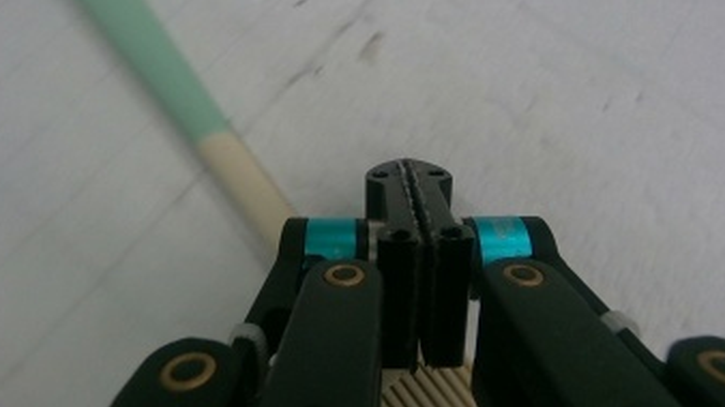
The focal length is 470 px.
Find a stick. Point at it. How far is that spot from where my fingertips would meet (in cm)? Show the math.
Where the fingertips would meet: at (392, 210), depth ≈ 11.2 cm
Stick: at (127, 18), depth ≈ 12.9 cm
Forward = object depth - fingertip depth = 12.9 - 11.2 = 1.7 cm
Right of the fingertips ≈ -7.2 cm
Down from the fingertips ≈ -5.3 cm
Distance = √(forward² + right² + down²) = √(1.7² + (-7.2)² + (-5.3)²) = 9.1 cm
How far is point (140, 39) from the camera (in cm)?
12.7
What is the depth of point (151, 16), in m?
0.130
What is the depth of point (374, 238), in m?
0.082
